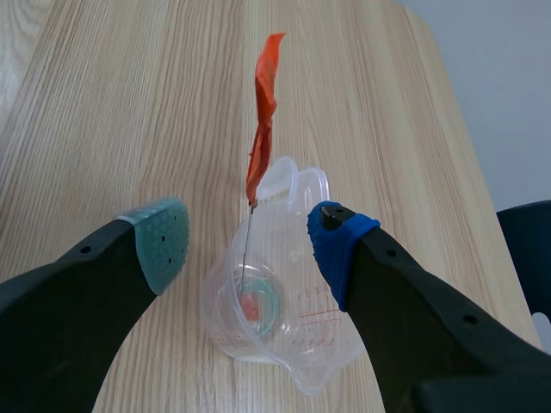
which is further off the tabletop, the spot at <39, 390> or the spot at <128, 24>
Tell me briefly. The one that's higher is the spot at <39, 390>.
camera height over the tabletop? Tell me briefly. The lens's height over the tabletop is 238 mm.
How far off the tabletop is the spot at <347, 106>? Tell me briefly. Relative to the tabletop, the height of the spot at <347, 106> is 0 mm.
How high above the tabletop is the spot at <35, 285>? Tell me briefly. The spot at <35, 285> is 146 mm above the tabletop.
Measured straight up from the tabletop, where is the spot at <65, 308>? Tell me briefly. Measured up from the tabletop, the spot at <65, 308> is at 136 mm.
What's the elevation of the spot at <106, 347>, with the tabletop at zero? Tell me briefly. Measured up from the tabletop, the spot at <106, 347> is at 118 mm.
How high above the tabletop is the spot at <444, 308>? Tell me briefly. The spot at <444, 308> is 190 mm above the tabletop.
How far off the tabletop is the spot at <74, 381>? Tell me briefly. The spot at <74, 381> is 126 mm above the tabletop.
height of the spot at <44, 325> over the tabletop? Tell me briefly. Relative to the tabletop, the height of the spot at <44, 325> is 140 mm.
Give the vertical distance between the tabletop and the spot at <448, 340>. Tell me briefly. Relative to the tabletop, the height of the spot at <448, 340> is 192 mm.
